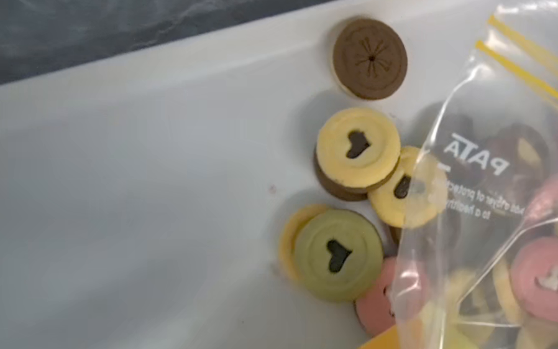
distance from camera to the spot at pixel (327, 212) - 15.3 centimeters.
the spot at pixel (112, 304) camera range - 15.9 centimeters.
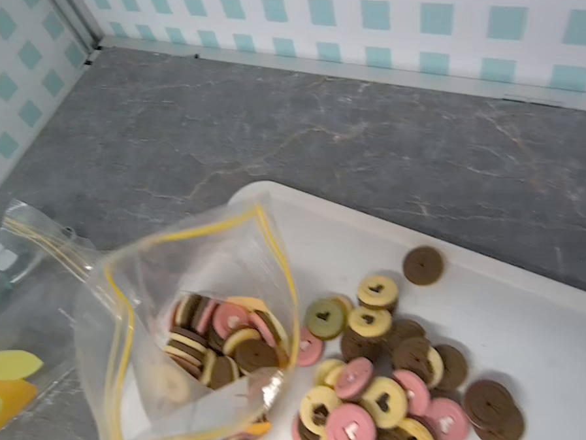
distance from camera to the spot at pixel (274, 322) - 32.4 centimeters.
the spot at pixel (394, 13) camera range - 48.1 centimeters.
